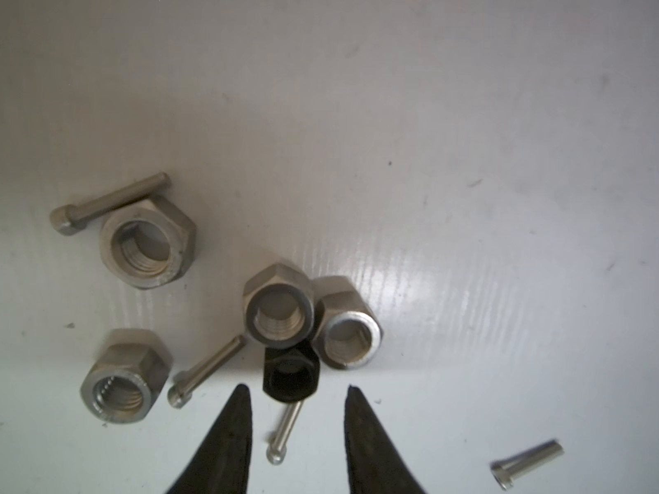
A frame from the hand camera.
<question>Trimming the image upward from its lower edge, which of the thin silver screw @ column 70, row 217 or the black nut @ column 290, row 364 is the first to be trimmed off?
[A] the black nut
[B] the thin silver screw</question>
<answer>[A] the black nut</answer>
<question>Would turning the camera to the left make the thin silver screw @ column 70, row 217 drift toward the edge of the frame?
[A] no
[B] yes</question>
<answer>[A] no</answer>
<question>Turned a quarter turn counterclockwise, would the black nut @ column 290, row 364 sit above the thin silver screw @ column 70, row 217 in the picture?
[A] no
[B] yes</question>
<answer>[B] yes</answer>
